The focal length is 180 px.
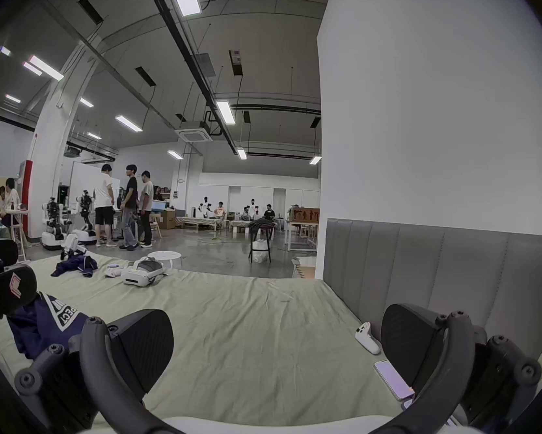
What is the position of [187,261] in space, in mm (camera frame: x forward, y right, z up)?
(2943, -1446, -773)

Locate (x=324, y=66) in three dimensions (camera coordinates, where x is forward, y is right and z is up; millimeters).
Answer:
(1386, 518, 1495)

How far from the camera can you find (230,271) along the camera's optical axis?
8.769 ft

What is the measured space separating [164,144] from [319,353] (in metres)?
9.409

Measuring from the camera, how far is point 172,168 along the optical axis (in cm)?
728.6

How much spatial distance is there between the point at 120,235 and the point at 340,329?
5.574 meters

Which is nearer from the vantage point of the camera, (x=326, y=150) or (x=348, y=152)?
(x=348, y=152)

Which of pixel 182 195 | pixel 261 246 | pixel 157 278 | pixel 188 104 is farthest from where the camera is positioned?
pixel 182 195

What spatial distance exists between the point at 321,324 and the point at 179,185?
7.969m

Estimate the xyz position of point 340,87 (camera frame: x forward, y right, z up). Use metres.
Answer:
(1.028, 0.478, 0.906)

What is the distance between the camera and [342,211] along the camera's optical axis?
40.25 inches

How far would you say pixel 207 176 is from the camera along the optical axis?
24.148 ft

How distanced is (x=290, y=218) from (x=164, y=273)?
149.22 inches

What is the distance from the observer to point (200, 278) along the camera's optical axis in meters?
0.962

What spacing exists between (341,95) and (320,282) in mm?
1222

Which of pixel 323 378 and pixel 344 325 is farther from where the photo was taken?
pixel 344 325

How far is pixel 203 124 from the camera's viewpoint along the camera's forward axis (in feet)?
16.601

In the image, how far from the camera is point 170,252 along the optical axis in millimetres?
1540

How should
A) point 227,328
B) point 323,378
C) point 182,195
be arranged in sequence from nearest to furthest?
point 323,378
point 227,328
point 182,195

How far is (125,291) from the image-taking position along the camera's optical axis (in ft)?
2.046

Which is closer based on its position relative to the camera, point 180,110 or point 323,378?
point 323,378

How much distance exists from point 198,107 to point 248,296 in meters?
7.505

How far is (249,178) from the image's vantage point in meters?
7.345
